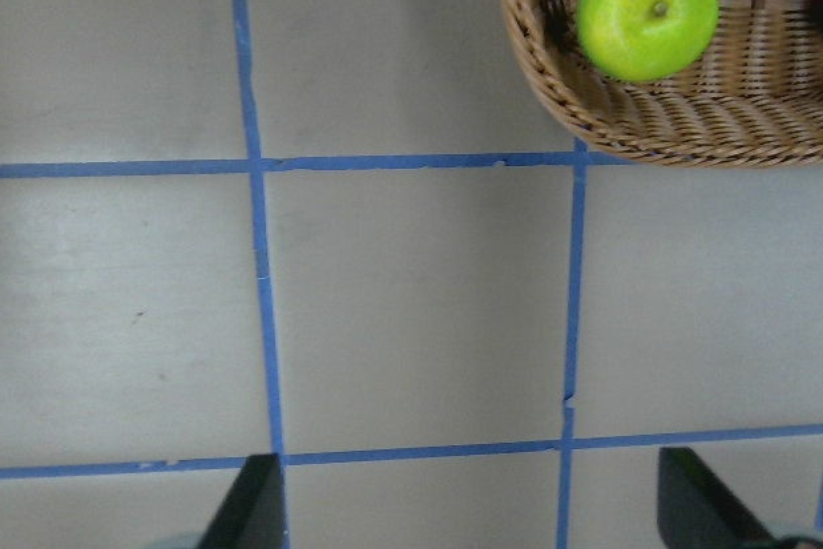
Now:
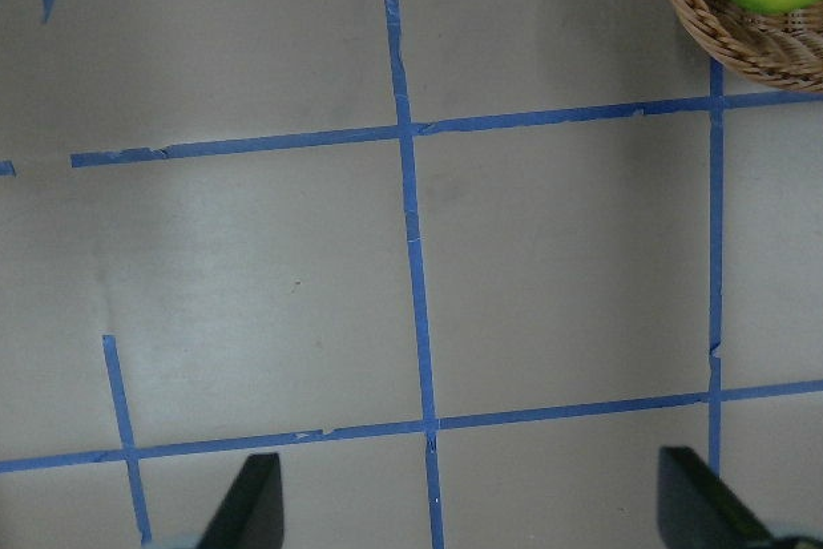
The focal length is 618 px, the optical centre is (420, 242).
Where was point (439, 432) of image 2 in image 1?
[288, 468]
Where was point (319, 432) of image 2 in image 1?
[163, 463]
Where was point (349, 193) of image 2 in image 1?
[195, 226]
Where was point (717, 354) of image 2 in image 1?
[570, 404]
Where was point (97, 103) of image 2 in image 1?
out of view
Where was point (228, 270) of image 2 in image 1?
[65, 297]
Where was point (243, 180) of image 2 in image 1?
[81, 206]
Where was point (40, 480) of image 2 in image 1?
out of view
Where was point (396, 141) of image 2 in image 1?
[246, 176]
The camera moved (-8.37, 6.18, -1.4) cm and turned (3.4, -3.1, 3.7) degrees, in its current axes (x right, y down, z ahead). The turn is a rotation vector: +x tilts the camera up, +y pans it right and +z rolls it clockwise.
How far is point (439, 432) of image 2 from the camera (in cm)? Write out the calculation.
In image 1: (288, 468)
Lens distortion: small
Without the rotation = (288, 468) rotated by (-3.4, 3.1, -3.7) degrees = (336, 515)
Parallax in x = 336 - 439 = -103 px
Pixels from centre = 336 - 420 = -84 px
Depth = (focal length * move right - pixels from centre * move ahead) / parallax = (618 * (-8.37) - (-84) * (-1.4)) / (-103) = (-5172.66 - 117.6) / (-103) = -5290.26 / (-103) = 51.4 cm
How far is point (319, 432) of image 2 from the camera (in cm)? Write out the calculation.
In image 1: (163, 463)
Lens distortion: small
Without the rotation = (163, 463) rotated by (-3.4, 3.1, -3.7) degrees = (212, 516)
Parallax in x = 212 - 319 = -107 px
Pixels from centre = 212 - 420 = -208 px
Depth = (focal length * move right - pixels from centre * move ahead) / parallax = (618 * (-8.37) - (-208) * (-1.4)) / (-107) = (-5172.66 - 291.2) / (-107) = -5463.86 / (-107) = 51.1 cm
